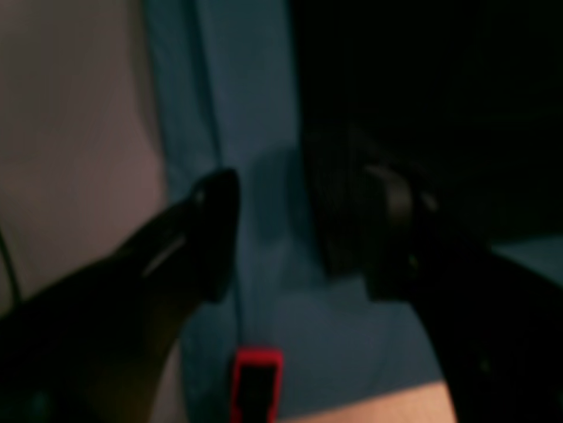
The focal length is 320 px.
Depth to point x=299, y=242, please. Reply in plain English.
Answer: From the lens, point x=299, y=242 is about 0.196 m away.
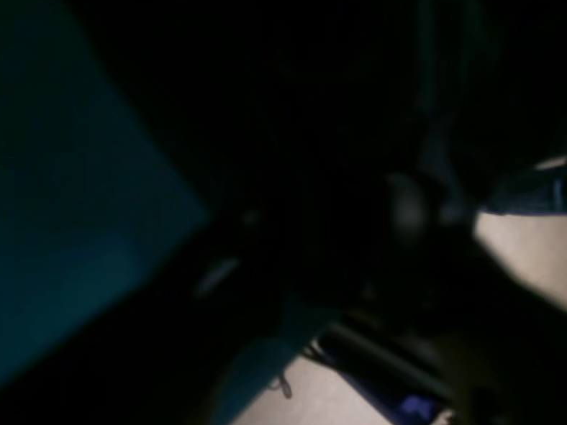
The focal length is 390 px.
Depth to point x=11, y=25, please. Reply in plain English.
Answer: From the lens, point x=11, y=25 is about 0.096 m away.
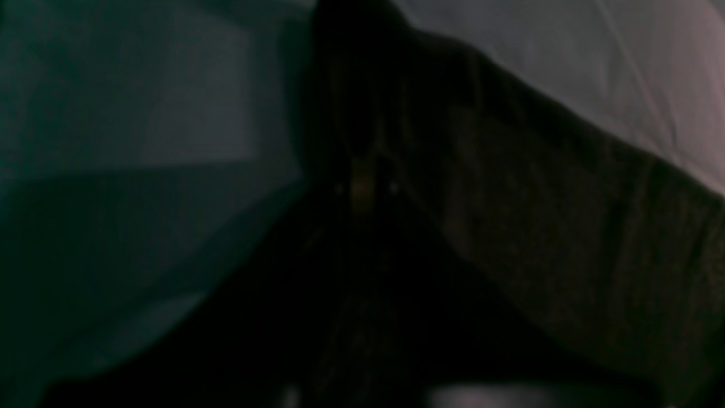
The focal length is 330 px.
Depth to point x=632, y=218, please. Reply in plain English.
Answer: From the lens, point x=632, y=218 is about 0.190 m away.
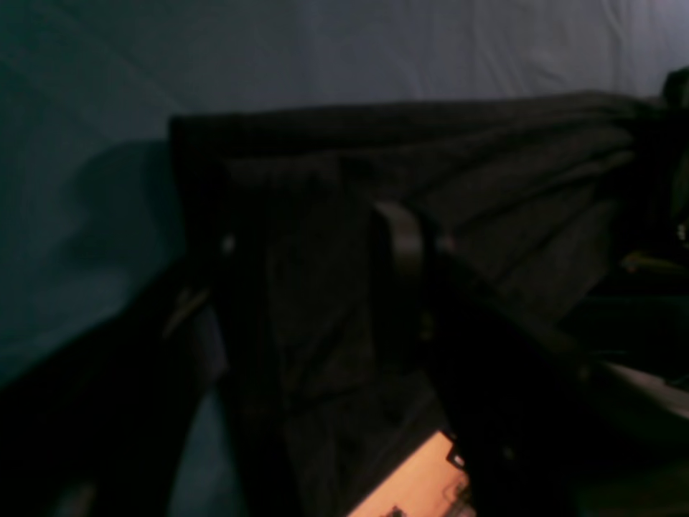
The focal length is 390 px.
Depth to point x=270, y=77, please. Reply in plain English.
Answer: From the lens, point x=270, y=77 is about 0.160 m away.
